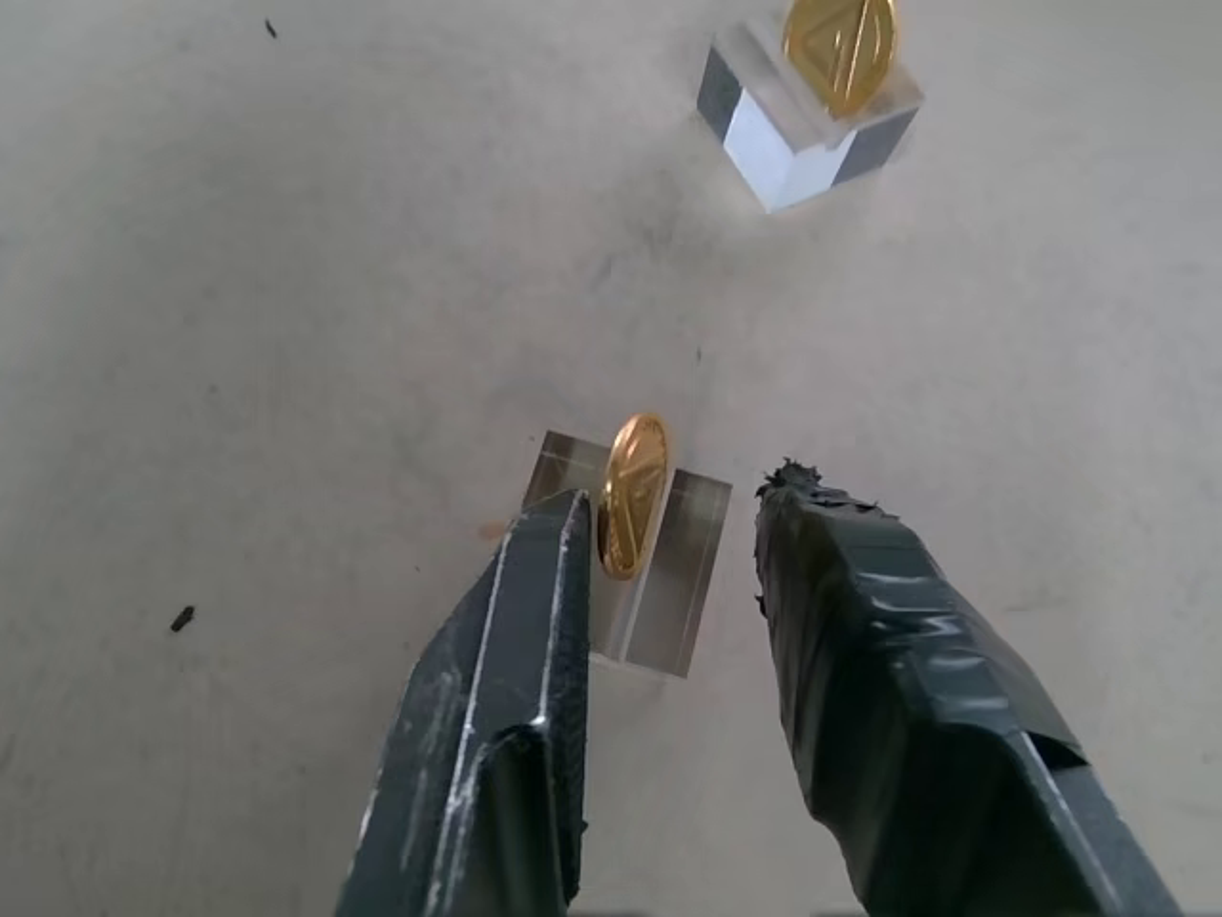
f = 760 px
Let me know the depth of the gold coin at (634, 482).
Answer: 11.7 centimeters
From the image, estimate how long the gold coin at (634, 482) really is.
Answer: 2.6 centimeters
